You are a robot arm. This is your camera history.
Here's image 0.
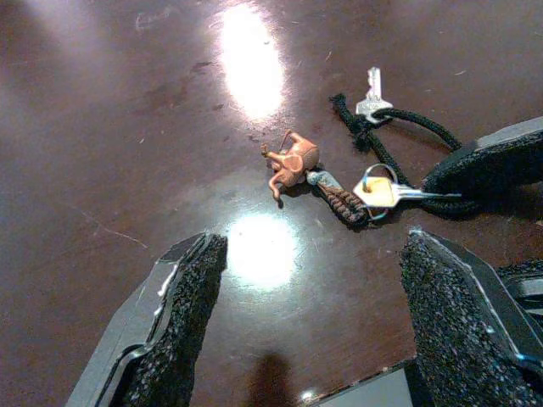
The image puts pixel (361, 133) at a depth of 19.8 centimeters.
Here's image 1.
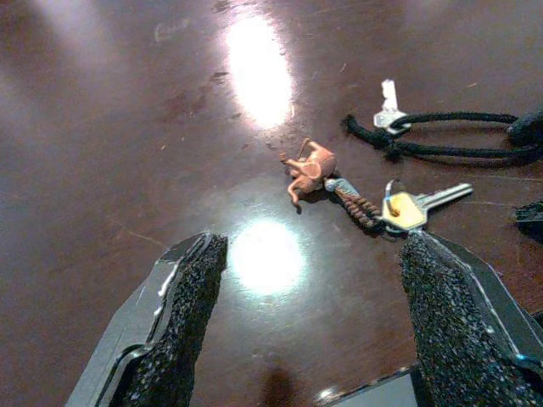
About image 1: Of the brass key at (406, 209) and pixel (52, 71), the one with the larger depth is pixel (52, 71).
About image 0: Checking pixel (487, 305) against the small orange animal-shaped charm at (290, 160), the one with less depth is pixel (487, 305).
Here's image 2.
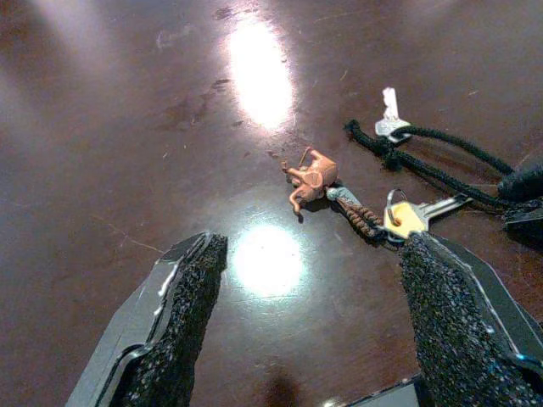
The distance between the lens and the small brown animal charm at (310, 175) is 18.8 centimeters.
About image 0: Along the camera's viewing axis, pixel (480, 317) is 7.0 centimeters out.
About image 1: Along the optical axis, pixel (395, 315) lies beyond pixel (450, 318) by 6.9 centimeters.
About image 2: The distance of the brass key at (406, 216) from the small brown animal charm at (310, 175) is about 5.4 centimeters.
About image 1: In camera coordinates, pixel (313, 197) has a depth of 19.3 centimeters.
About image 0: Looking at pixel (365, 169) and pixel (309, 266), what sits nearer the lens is pixel (309, 266).
